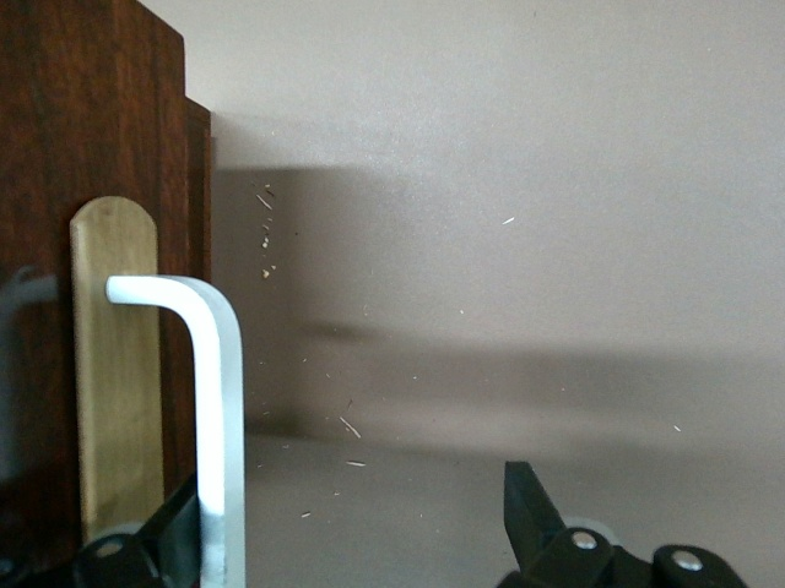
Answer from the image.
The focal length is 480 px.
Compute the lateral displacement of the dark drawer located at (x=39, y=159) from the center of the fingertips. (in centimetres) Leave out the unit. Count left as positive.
7.9
